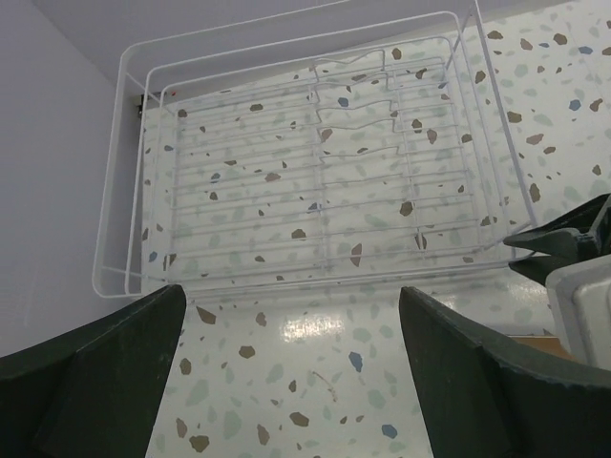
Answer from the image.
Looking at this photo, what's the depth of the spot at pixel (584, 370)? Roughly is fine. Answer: About 7 cm.
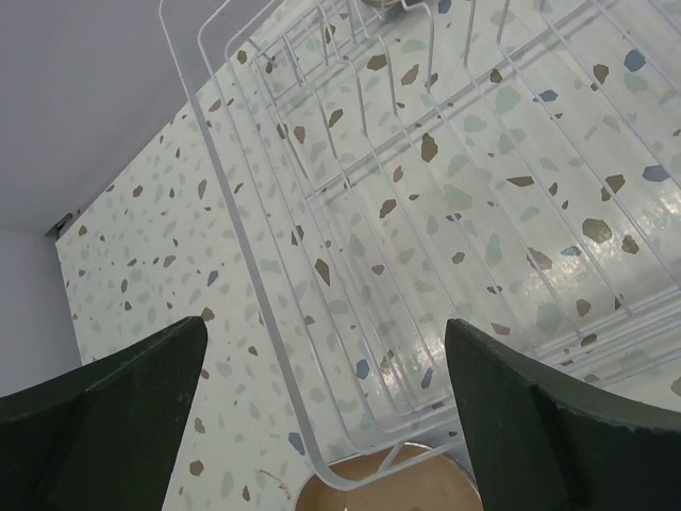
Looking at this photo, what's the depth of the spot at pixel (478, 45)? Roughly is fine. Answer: About 33 cm.
